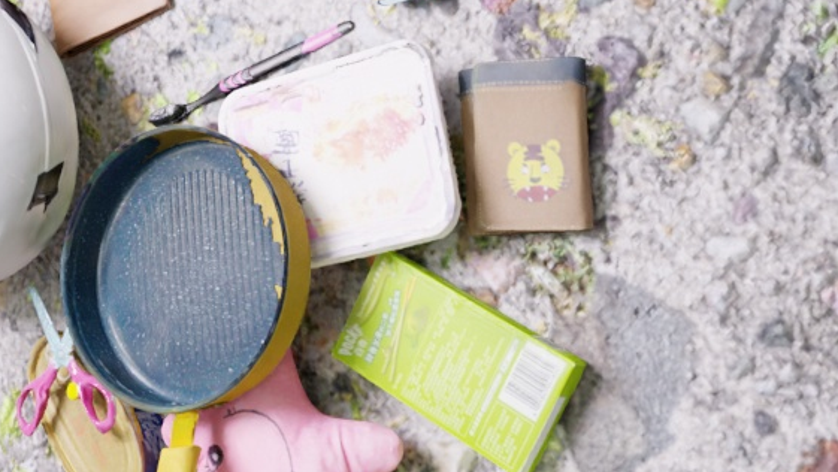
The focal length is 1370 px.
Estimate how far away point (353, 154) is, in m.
0.928
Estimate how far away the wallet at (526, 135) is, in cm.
90.5
